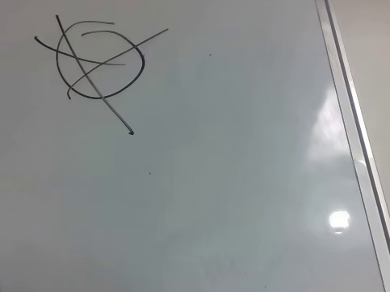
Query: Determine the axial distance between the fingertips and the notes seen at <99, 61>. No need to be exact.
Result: 39 cm
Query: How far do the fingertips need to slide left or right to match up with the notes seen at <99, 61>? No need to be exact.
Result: 9 cm to the left
